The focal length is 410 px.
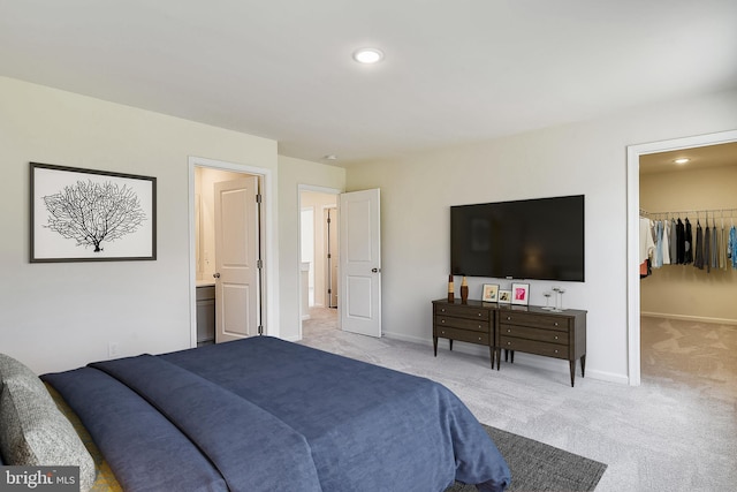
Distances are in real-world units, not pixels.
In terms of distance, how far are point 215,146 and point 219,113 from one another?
0.50 metres

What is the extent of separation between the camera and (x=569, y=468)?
2.29m

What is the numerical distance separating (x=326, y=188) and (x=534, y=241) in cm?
302

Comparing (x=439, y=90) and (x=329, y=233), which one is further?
(x=329, y=233)

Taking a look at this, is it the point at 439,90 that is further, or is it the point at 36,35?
the point at 439,90

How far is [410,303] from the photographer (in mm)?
5465

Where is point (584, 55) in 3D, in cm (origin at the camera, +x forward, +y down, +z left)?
(261, -122, -138)

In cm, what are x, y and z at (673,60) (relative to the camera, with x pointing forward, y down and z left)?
(269, -122, -200)

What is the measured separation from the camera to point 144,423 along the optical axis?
1.38 metres

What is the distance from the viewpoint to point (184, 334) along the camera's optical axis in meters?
3.82

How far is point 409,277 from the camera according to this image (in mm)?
5473

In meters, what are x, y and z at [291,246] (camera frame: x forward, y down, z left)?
(5.54, 0.00, 1.04)

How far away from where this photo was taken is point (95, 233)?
327 cm

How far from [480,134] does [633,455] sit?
3.14m

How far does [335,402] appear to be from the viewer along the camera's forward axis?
169 cm

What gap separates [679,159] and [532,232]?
326cm

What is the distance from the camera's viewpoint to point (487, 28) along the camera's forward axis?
228 centimetres

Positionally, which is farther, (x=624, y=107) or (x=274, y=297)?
(x=274, y=297)

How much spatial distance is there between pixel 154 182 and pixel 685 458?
4.34 metres

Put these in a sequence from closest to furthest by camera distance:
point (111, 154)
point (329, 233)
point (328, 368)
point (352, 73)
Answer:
point (328, 368), point (352, 73), point (111, 154), point (329, 233)

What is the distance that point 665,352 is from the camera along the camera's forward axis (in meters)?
4.70

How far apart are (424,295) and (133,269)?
10.9 feet

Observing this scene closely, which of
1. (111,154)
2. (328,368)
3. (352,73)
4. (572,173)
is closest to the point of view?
(328,368)
